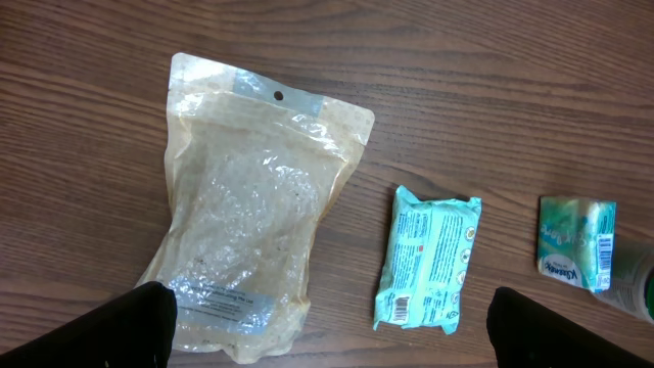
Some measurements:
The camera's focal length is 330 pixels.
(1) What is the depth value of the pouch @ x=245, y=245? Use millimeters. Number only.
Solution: 249
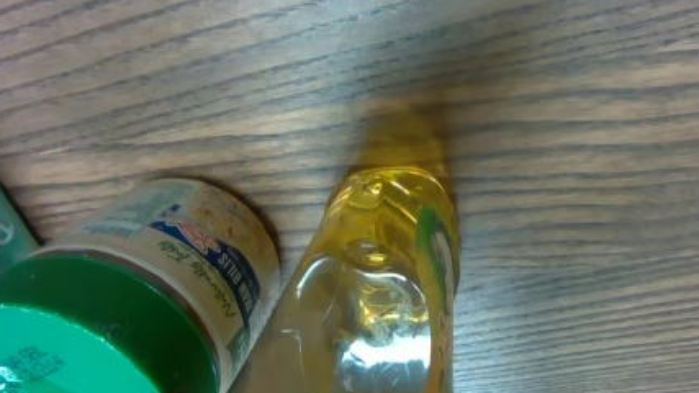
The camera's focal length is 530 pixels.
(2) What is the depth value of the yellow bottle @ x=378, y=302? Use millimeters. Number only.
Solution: 108
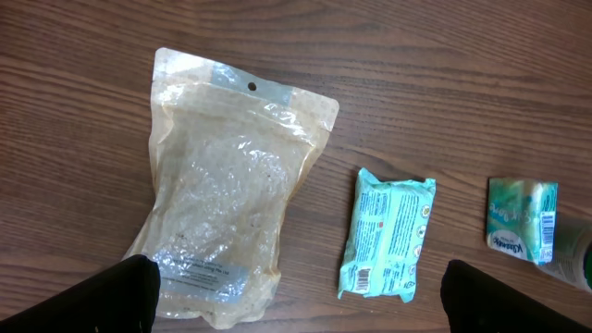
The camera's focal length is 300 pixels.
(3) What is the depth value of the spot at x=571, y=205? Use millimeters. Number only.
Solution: 332
